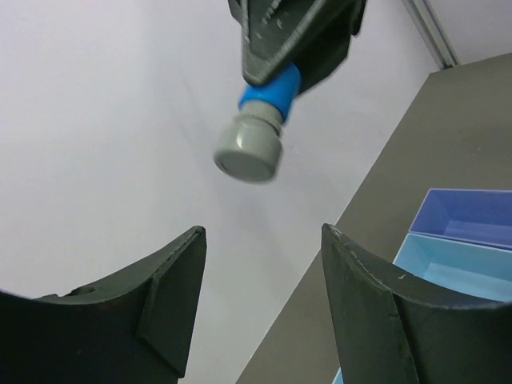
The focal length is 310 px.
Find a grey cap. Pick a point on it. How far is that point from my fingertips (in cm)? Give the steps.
Where the fingertips would meet: pixel (262, 232), depth ~ 14.9 cm
Grey cap: pixel (250, 148), depth ~ 14.2 cm
Ahead = object depth - fingertip depth = 14.2 - 14.9 = -0.7 cm
Right of the fingertips ~ -0.6 cm
Down from the fingertips ~ -3.9 cm
Distance = sqrt(ahead**2 + right**2 + down**2) = sqrt((-0.7)**2 + (-0.6)**2 + (-3.9)**2) = 4.0 cm
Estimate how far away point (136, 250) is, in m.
0.45
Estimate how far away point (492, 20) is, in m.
0.61
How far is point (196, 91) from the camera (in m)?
0.47
